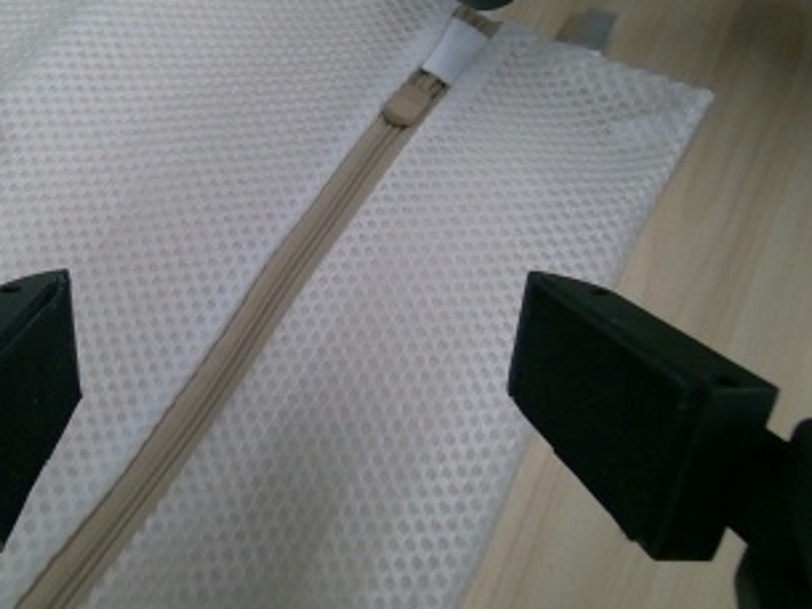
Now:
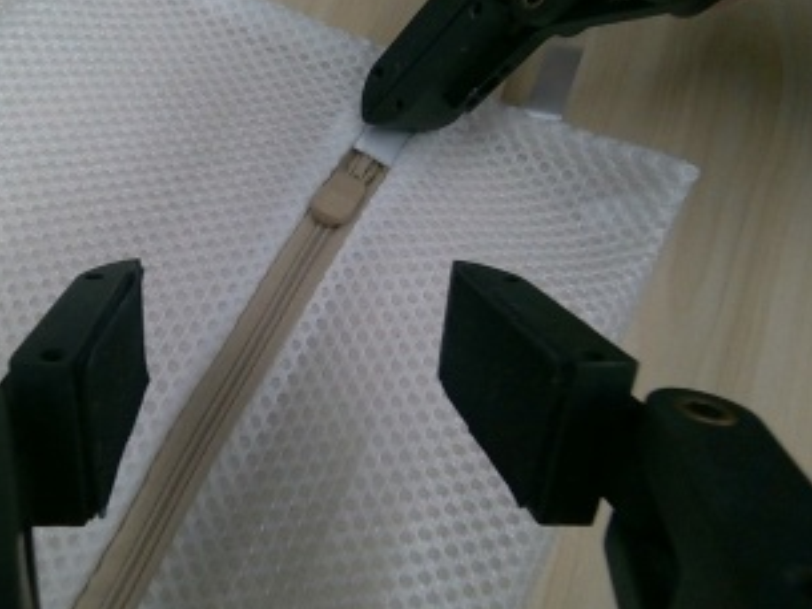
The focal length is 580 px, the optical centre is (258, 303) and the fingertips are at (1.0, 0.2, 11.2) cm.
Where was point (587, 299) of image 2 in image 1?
[610, 196]
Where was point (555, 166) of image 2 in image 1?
[592, 90]
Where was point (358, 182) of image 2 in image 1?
[424, 94]
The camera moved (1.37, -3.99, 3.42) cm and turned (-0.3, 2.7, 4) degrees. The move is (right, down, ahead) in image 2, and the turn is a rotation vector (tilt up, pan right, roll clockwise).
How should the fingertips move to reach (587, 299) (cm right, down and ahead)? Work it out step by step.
In image 1: (610, 196)
Lens distortion: small
Without the rotation = (610, 196) rotated by (0.3, -2.7, -4) degrees = (566, 173)
Parallax in y = 173 - 299 = -126 px
Pixels from centre = 173 - 303 = -130 px
Depth = (focal length × move down - pixels from centre × move ahead) / parallax = (580 × (-3.99) - (-130) × 3.42) / (-126) = (-2314.2 - (-444.6)) / (-126) = -1869.6 / (-126) = 14.8 cm
Right of the camera = (x - centre x) × depth / focal length = (587 - 258) × 14.8 / 580 = 8.4 cm
Down from the camera = (y - centre y) × depth / focal length = (299 - 303) × 14.8 / 580 = -0.1 cm
Offset = (right, down, depth) - fingertips = (8.4, -0.1, 14.8) - (1.0, 0.2, 11.2) = (7.4, -0.3, 3.6) cm
If I closed now, would that point be between the fingertips? no
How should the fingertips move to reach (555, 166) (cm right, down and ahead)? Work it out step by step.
In image 1: (592, 90)
Lens distortion: small
Without the rotation = (592, 90) rotated by (0.3, -2.7, -4) degrees = (542, 71)
Parallax in y = 71 - 166 = -95 px
Pixels from centre = 71 - 303 = -232 px
Depth = (focal length × move down - pixels from centre × move ahead) / parallax = (580 × (-3.99) - (-232) × 3.42) / (-95) = (-2314.2 - (-793.44)) / (-95) = -1520.76 / (-95) = 16.0 cm
Right of the camera = (x - centre x) × depth / focal length = (555 - 258) × 16.0 / 580 = 8.2 cm
Down from the camera = (y - centre y) × depth / focal length = (166 - 303) × 16.0 / 580 = -3.8 cm
Offset = (right, down, depth) - fingertips = (8.2, -3.8, 16.0) - (1.0, 0.2, 11.2) = (7.2, -4.0, 4.8) cm
If I closed now, would that point be between the fingertips? no
